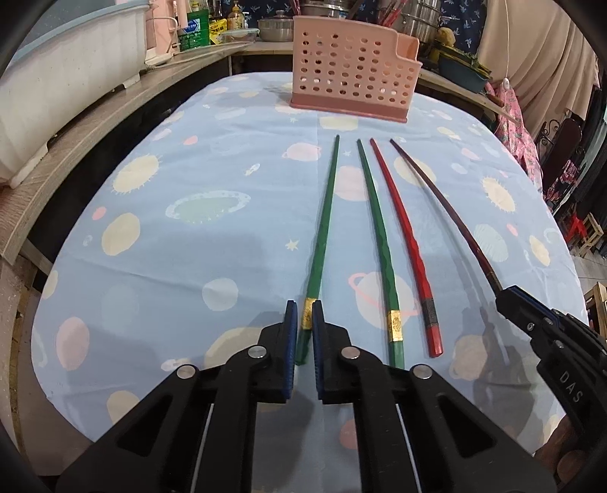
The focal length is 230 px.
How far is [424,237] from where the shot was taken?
174 millimetres

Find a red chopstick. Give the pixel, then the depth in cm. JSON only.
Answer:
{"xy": [411, 242], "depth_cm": 16.7}

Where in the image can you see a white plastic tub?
(57, 87)

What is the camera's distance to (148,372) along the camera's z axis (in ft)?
0.343

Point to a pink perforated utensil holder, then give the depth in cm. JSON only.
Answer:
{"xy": [351, 72], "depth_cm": 24.8}

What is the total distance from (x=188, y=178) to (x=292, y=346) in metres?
0.187

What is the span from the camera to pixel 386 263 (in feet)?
0.510

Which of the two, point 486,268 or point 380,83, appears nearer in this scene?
point 486,268

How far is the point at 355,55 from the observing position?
22.7 centimetres

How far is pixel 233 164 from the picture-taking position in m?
0.214

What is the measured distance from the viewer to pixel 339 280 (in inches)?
5.91

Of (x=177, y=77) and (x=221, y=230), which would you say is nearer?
(x=221, y=230)

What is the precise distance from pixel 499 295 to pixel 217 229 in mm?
215

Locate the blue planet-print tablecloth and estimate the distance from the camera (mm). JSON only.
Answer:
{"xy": [190, 170], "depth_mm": 207}

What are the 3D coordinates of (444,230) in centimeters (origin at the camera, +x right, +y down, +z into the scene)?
(12.3, -1.4, 18.0)

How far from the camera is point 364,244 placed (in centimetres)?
16.7

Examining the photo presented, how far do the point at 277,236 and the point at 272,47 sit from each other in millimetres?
759

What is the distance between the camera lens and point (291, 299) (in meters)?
0.141

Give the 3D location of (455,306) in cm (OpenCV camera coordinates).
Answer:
(11.0, 4.4, 14.0)

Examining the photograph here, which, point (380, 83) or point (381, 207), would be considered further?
point (380, 83)

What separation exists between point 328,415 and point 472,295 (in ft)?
0.449
